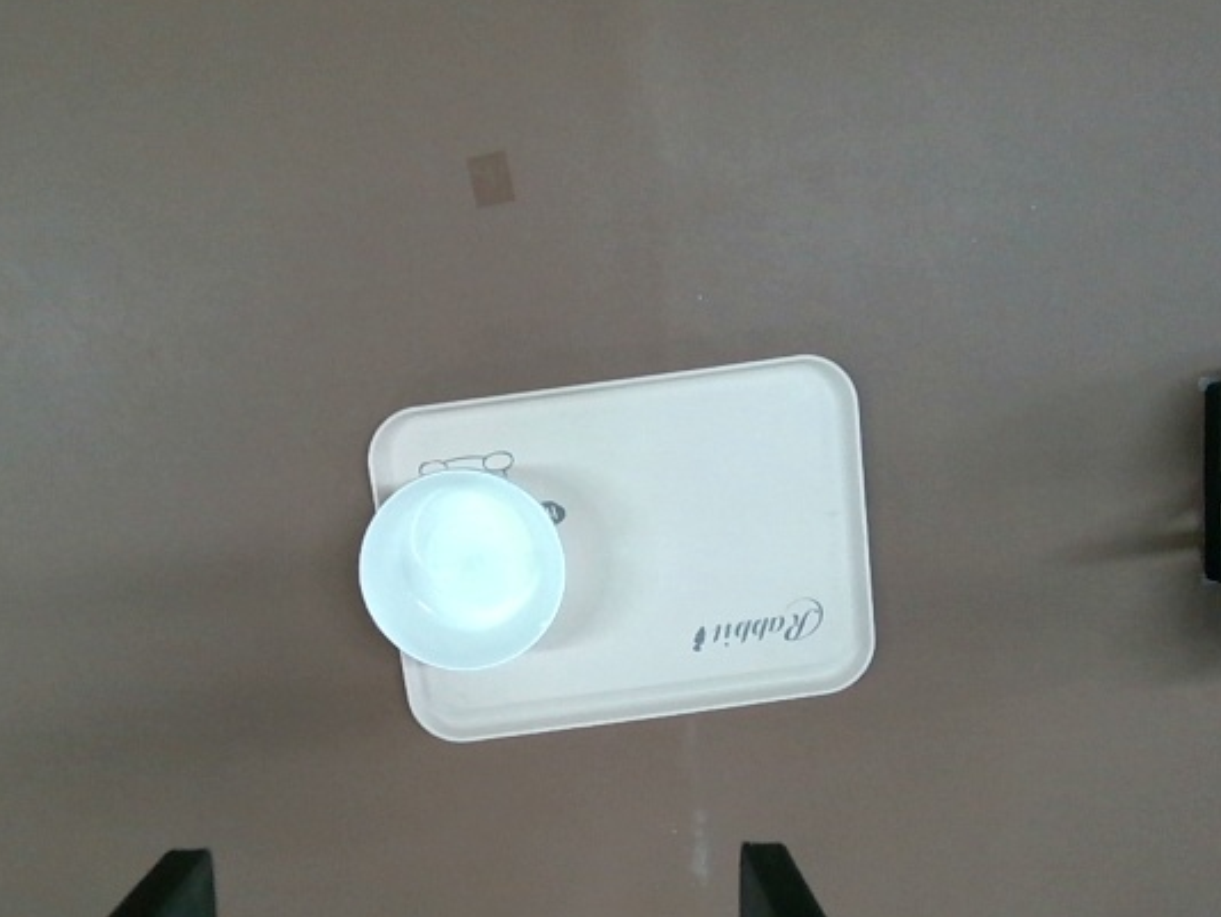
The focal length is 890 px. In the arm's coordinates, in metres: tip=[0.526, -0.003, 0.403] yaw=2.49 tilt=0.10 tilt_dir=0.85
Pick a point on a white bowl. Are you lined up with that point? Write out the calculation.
White bowl: at (463, 563)
Where the gripper would land: (524, 515)
Error right in the picture ~ -0.039 m
Error up in the picture ~ -0.035 m
Picture right, in the arm's axes = (cos(yaw), sin(yaw)) = (cos(2.49), sin(2.49)) = (-0.795, 0.606)
Picture up, in the arm's axes = (-sin(yaw), cos(yaw)) = (-0.606, -0.795)
Move = error right * picture right + error up * picture up = -0.039 * (-0.795, 0.606) + (-0.035) * (-0.606, -0.795) = (0.052, 0.004) m
New position = tip + move = (0.526, -0.003) + (0.052, 0.004) = (0.578, 0.001) m
Distance to move = sqrt(0.052**2 + 0.004**2) = 0.052 m
Lined up (within 0.02 m)? 0.052 >= 0.02, so no
